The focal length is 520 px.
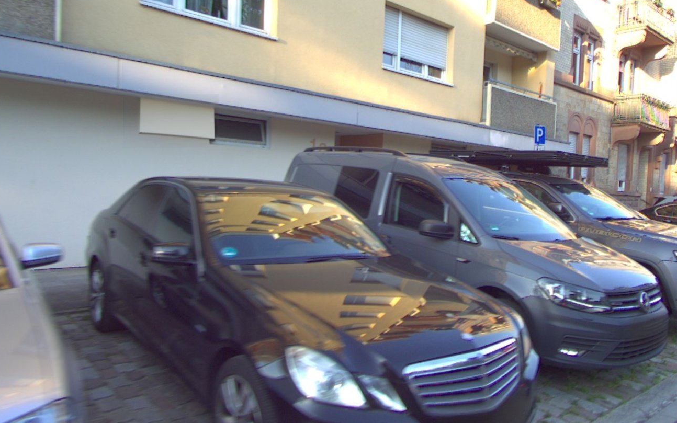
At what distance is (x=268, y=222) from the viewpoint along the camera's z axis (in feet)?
15.9

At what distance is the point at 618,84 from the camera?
62.5 feet

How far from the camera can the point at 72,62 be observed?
6759 millimetres

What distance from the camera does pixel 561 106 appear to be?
1656 cm

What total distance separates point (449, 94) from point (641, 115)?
10.0 metres

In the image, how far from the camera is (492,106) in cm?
1330

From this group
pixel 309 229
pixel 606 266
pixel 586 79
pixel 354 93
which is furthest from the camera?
pixel 586 79

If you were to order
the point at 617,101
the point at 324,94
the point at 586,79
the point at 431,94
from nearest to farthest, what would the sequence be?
the point at 324,94
the point at 431,94
the point at 586,79
the point at 617,101

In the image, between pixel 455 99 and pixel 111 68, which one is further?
pixel 455 99

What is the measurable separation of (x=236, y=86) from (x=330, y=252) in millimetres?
5353

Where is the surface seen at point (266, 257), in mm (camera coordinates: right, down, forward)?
(-462, 282, 3318)

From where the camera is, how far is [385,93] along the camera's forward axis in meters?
11.3

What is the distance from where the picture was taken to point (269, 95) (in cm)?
865

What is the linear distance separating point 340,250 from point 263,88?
17.9 ft

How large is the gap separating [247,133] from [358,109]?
84.1 inches

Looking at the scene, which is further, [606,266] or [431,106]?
[431,106]

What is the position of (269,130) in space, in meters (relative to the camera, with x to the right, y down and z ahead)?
(-1.28, -1.44, 9.64)

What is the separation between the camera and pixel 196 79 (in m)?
7.84

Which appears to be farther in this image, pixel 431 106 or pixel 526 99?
pixel 526 99

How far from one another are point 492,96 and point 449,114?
1.45 metres

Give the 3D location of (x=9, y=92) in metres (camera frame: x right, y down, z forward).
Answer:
(-4.41, -1.53, 7.00)

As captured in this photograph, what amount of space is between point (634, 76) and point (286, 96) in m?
17.8

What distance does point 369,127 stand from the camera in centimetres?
1084
